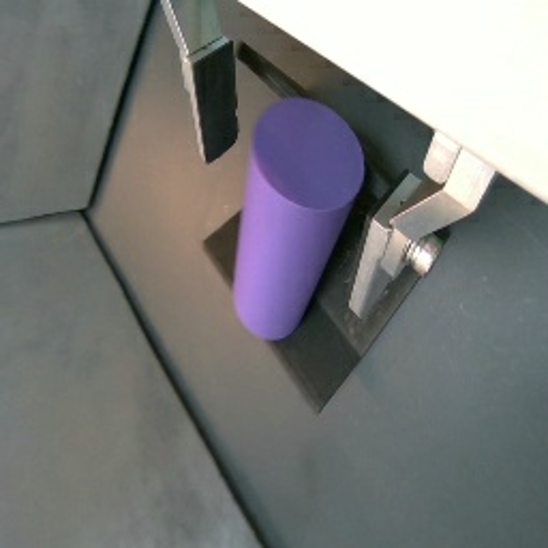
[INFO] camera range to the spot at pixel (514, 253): 18 cm
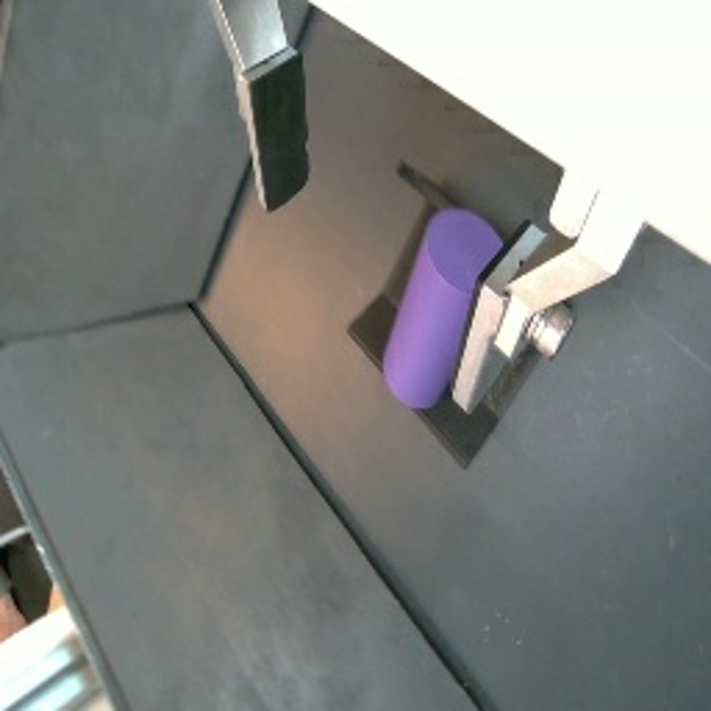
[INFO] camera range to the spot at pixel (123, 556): 38 cm
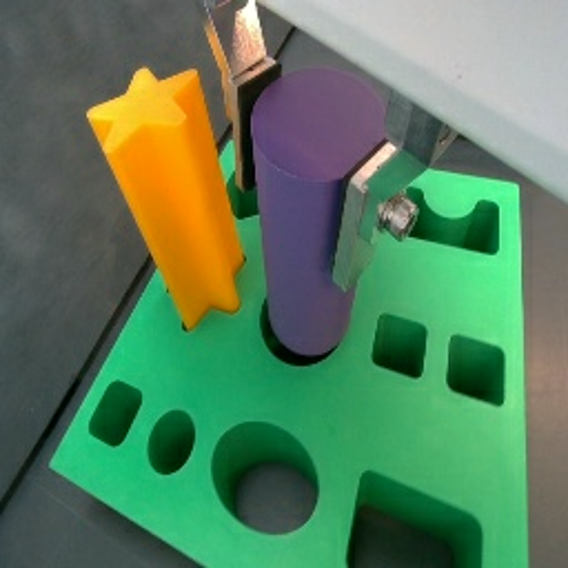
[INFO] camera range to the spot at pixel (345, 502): 16 cm
